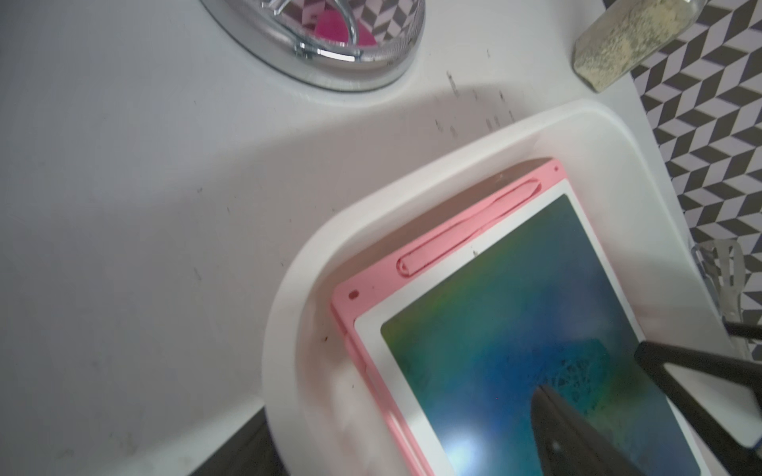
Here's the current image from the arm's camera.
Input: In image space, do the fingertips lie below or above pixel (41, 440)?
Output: above
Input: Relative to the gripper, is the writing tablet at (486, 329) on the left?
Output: no
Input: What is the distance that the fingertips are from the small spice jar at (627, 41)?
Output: approx. 40.5 centimetres
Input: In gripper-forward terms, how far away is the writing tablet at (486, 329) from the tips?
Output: approx. 4.6 centimetres
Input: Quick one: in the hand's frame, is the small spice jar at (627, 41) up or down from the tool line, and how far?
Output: up by 14.7 centimetres
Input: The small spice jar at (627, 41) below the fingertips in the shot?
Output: no
